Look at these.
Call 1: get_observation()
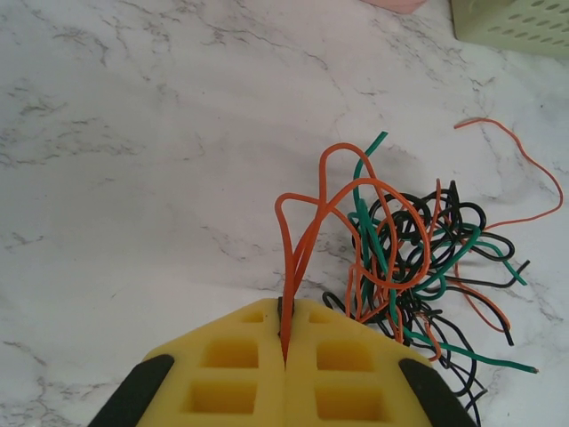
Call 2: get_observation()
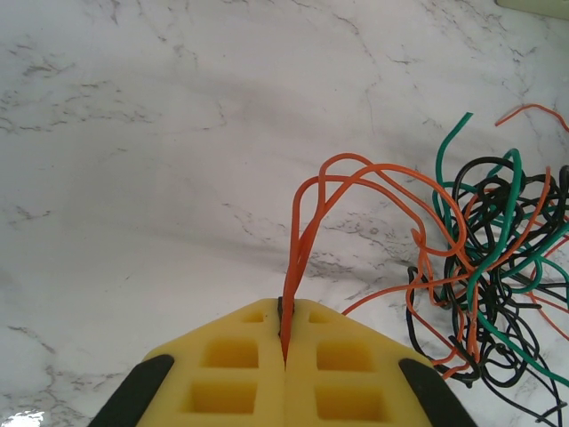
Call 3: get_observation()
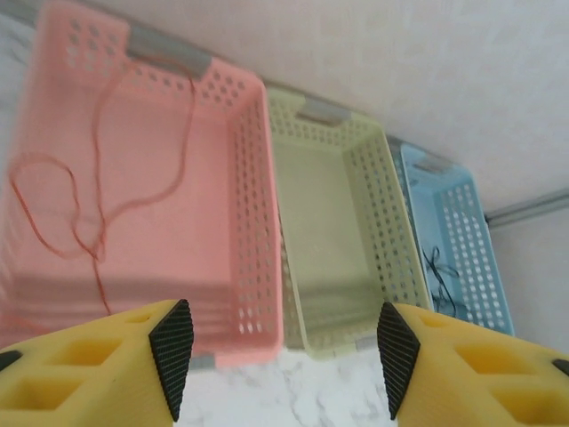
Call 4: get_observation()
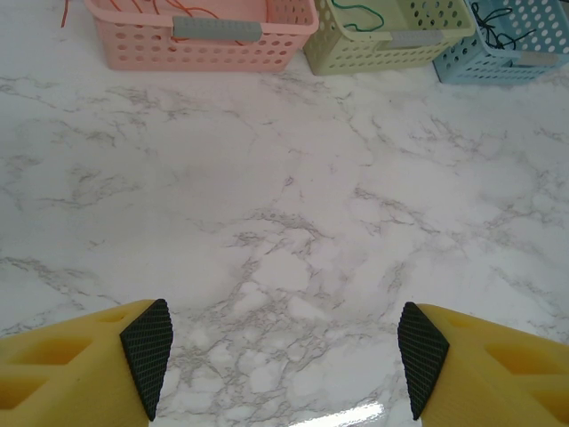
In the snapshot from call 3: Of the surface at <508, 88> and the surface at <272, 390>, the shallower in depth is the surface at <272, 390>.
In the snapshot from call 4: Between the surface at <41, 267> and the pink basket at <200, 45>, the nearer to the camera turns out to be the surface at <41, 267>.
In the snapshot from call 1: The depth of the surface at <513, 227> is twenty-seven centimetres.
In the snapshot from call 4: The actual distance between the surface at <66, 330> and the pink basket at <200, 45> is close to thirty-two centimetres.
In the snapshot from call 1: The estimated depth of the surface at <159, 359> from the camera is six centimetres.
